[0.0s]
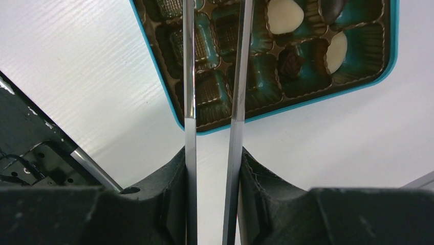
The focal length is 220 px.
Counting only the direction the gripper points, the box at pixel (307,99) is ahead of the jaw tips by 0.051m.
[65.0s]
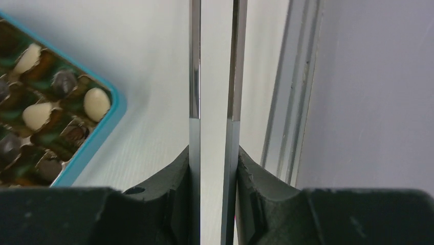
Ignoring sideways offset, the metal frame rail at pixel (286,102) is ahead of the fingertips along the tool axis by 0.170m.
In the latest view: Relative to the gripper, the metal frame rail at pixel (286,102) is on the right.
